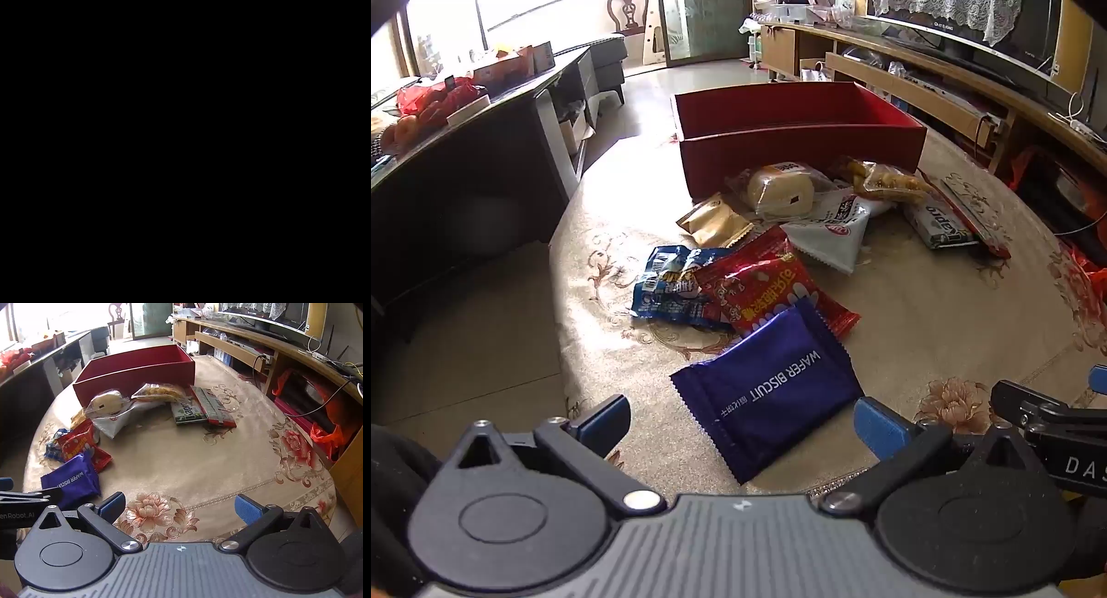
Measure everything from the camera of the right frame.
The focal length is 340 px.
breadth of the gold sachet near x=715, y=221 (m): 0.041
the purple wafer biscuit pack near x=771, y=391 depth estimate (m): 0.194
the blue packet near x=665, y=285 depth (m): 0.246
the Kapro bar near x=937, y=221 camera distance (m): 0.283
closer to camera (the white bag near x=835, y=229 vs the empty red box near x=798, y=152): white bag
